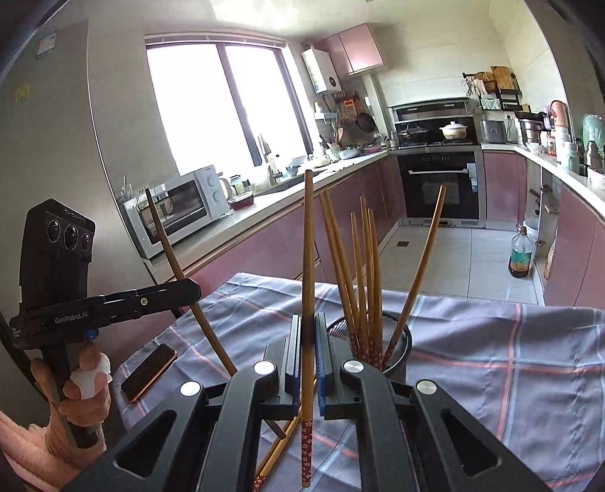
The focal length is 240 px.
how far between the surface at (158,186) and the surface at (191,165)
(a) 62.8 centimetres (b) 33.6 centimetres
a

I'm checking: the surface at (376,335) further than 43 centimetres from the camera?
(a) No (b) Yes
a

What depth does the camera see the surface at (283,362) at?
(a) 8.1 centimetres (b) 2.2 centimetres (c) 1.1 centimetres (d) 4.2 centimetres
a

